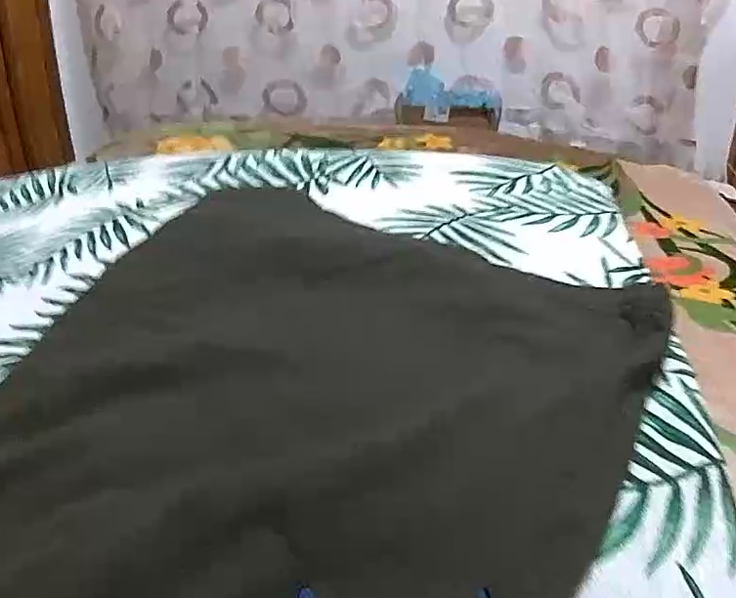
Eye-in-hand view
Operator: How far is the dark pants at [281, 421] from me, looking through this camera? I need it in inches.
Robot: About 7.7 inches.
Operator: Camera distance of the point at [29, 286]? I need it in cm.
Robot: About 31.8 centimeters.
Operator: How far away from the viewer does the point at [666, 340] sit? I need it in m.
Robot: About 0.246 meters.
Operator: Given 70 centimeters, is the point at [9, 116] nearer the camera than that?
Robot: No.
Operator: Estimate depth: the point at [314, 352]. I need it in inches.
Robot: About 9.0 inches.
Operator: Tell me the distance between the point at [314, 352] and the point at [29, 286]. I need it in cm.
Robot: About 19.7 centimeters.
